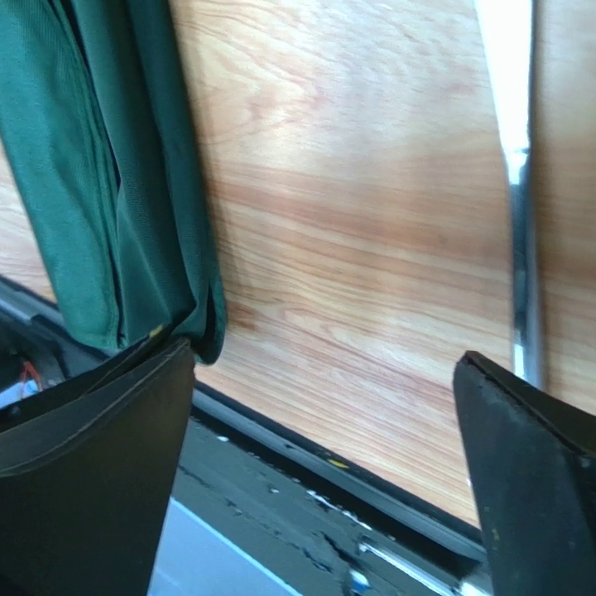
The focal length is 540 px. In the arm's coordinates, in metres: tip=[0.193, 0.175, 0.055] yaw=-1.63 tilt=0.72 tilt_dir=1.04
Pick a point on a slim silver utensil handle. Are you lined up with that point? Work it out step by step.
Slim silver utensil handle: pixel (521, 261)
Where the gripper would land if it went straight down: (404, 289)
Error right in the image ≈ 0.037 m
Error up in the image ≈ 0.025 m
Image right, in the arm's axes = (cos(yaw), sin(yaw)) = (cos(-1.63), sin(-1.63)) = (-0.059, -0.998)
Image up, in the arm's axes = (-sin(yaw), cos(yaw)) = (0.998, -0.059)
Move = error right × image right + error up × image up = 0.037 × (-0.059, -0.998) + 0.025 × (0.998, -0.059) = (0.023, -0.038) m
Goal = tip + move = (0.193, 0.175) + (0.023, -0.038) = (0.216, 0.137) m
Length of the move = √(0.023² + (-0.038)²) = 0.044 m
Lined up (within 0.02 m)? 0.044 ≥ 0.02, so no
